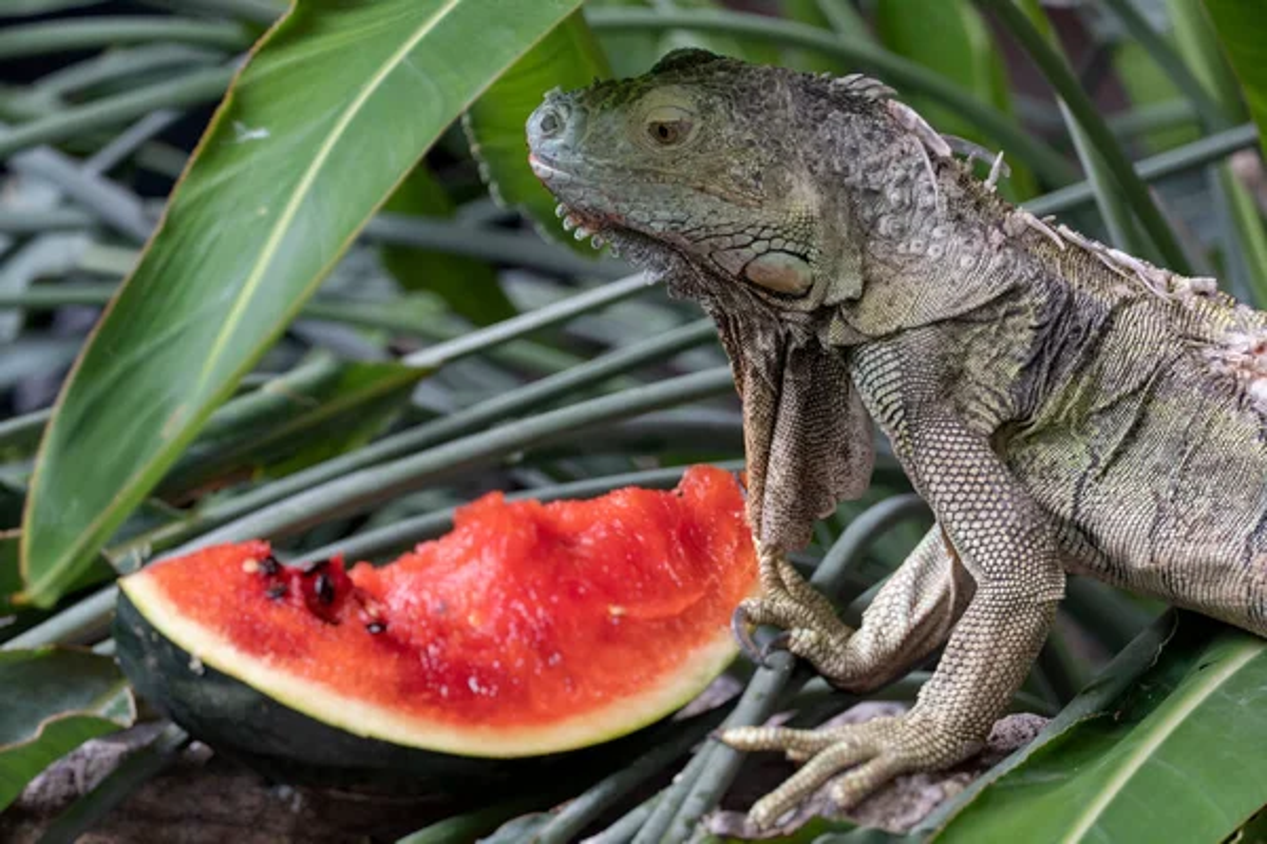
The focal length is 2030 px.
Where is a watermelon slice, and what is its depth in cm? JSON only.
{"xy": [452, 631], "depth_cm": 62.2}
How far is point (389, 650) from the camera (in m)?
0.608
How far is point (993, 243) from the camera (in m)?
0.516
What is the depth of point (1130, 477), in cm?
52.3
